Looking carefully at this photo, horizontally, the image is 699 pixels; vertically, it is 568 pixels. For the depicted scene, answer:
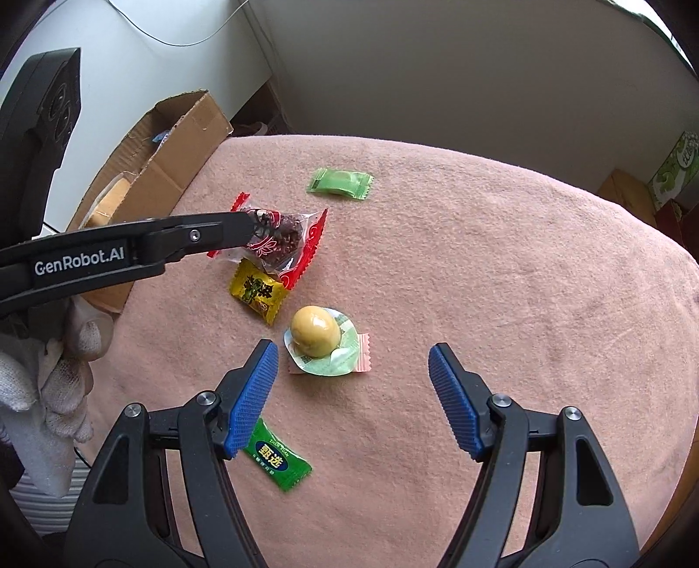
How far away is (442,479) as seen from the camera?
0.373ft

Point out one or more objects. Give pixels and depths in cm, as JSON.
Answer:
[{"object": "pink cloth", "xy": [502, 284], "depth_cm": 14.8}, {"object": "open cardboard box", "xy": [174, 144], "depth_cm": 20.1}, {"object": "packed egg", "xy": [316, 338], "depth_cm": 13.9}, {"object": "yellow candy", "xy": [258, 290], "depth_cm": 16.7}, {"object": "dark green candy", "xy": [279, 463], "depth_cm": 12.8}, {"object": "pale green candy", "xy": [341, 184], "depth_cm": 19.1}]

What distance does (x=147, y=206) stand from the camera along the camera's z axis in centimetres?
20.1

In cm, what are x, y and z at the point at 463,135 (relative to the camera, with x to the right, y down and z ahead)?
(29.2, -36.6, 59.1)

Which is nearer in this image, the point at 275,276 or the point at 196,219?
the point at 196,219

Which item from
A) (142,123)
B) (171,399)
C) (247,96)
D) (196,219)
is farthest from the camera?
(247,96)

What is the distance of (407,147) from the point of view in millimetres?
202

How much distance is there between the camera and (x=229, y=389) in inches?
3.04

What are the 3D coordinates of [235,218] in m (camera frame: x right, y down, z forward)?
(-0.062, -0.031, 0.134)

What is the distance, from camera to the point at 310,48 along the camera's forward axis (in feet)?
1.54

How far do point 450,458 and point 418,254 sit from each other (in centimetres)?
12.6

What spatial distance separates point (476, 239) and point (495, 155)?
0.62m

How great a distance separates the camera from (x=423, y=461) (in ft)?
0.40

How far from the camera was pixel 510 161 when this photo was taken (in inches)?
23.56

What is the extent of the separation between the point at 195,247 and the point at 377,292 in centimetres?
10.5

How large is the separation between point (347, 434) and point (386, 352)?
0.05 metres

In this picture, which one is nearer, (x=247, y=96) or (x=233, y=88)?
(x=233, y=88)

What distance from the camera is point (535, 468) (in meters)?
0.10
